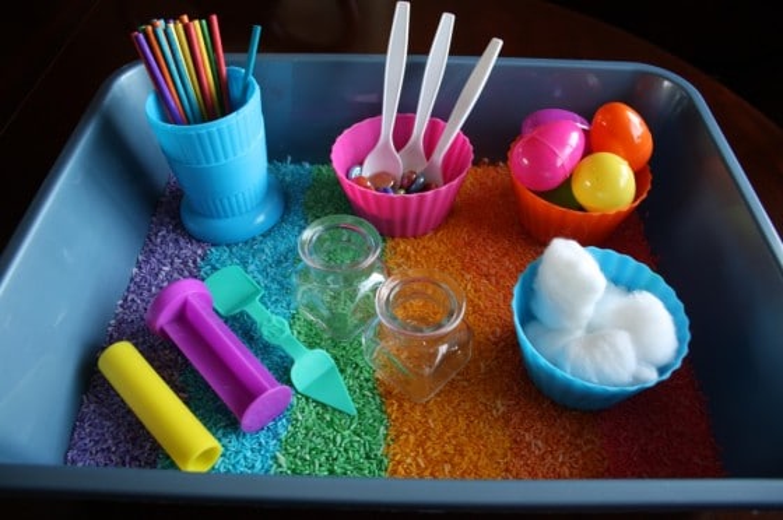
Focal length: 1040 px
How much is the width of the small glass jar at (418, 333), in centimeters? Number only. 5.5
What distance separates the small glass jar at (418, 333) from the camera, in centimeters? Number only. 51.4
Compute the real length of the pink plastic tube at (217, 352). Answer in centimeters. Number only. 8.7
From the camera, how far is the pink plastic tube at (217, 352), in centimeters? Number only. 53.5
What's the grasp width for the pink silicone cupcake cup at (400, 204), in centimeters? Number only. 7.6
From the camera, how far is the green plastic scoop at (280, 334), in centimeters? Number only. 54.5
